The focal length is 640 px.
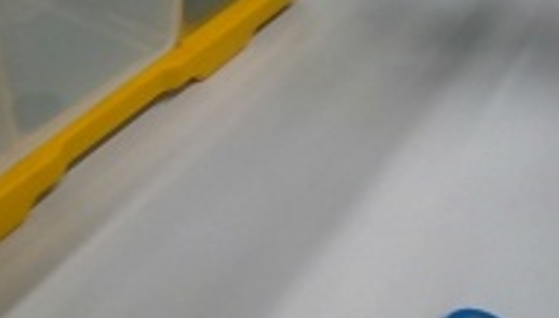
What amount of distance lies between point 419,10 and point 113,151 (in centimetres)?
25.2

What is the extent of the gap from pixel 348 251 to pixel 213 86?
0.458 ft

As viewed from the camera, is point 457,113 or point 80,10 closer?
point 80,10

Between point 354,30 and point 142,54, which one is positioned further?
point 354,30

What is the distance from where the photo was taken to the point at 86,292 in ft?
0.84

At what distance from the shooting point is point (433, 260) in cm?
29.3

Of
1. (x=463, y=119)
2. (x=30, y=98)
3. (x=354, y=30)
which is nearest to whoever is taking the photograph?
(x=30, y=98)

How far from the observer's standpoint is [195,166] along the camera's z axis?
32.5cm

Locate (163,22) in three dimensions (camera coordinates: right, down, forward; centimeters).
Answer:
(-6.2, -7.2, 33.6)

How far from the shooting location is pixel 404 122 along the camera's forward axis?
0.37 m

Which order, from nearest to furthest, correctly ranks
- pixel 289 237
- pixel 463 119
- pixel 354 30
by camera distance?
pixel 289 237
pixel 463 119
pixel 354 30

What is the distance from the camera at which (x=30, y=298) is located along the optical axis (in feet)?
0.83

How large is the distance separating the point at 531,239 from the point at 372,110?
0.11m

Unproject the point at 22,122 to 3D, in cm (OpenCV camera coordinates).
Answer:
(-11.2, -1.6, 26.7)

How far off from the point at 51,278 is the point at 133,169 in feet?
0.25

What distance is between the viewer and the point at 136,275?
26.8cm

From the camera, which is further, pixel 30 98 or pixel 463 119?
pixel 463 119

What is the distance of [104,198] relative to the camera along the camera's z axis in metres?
0.30

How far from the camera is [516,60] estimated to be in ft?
1.40

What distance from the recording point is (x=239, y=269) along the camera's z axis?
0.909 feet

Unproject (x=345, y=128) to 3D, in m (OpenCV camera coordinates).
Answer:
(0.035, -0.016, 0.361)

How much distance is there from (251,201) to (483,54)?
8.07 inches

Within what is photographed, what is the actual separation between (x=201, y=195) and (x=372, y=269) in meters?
0.09
